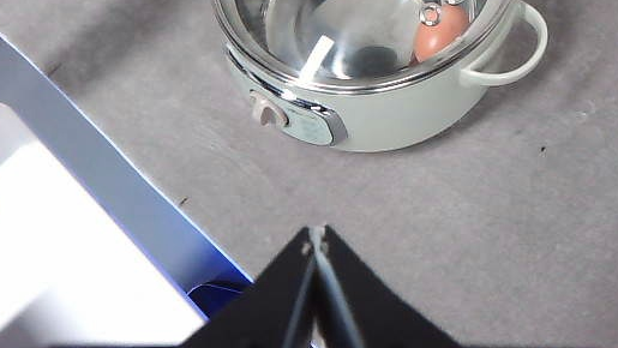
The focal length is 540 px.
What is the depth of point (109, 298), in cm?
48.7
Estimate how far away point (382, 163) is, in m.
0.496
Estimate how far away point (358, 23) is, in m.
0.524
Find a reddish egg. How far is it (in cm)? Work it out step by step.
Location: (431, 39)
Endpoints: (414, 42), (463, 9)
Apparent size = sqrt((463 - 414)**2 + (42 - 9)**2) = 59 px
Physical size ~ 4.8 cm
Depth = focal length * physical size / apparent size = 540 * 4.8 / 59 = 43.9 cm
